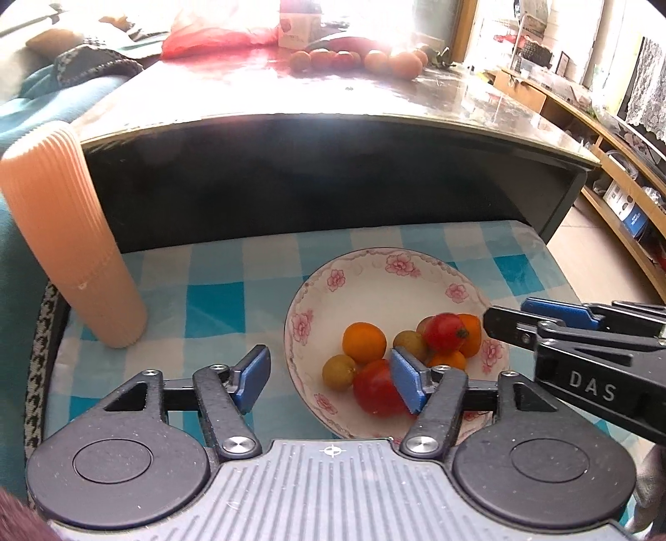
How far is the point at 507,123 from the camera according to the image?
277 mm

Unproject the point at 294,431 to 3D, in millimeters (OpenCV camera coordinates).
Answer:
(-28, 111, 210)

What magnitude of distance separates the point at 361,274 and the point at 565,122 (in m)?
1.658

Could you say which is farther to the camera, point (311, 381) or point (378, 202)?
point (378, 202)

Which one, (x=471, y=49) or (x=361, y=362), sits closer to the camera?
(x=361, y=362)

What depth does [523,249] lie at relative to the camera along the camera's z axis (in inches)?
13.90

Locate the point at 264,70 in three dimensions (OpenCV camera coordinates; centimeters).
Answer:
(-8.4, -25.9, 31.4)

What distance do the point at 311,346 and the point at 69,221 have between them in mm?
194

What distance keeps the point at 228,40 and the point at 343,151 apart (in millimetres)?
479

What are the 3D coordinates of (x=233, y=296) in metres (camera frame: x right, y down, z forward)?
(-0.091, 0.015, 0.278)

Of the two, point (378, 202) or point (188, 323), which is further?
point (378, 202)

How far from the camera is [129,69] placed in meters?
0.392

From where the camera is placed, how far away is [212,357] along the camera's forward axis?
239 millimetres

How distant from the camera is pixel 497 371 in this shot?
222 millimetres

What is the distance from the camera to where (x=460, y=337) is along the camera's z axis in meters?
0.214

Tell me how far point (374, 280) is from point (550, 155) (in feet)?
0.862

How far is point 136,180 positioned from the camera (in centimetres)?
22.7

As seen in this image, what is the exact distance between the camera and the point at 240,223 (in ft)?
0.989

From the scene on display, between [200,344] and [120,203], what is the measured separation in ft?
0.515

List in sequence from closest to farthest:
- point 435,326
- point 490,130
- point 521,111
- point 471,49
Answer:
point 435,326
point 490,130
point 521,111
point 471,49

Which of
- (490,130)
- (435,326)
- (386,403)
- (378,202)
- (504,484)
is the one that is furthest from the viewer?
(378,202)

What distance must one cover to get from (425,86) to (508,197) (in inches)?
6.99

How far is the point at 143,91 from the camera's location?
10.57 inches
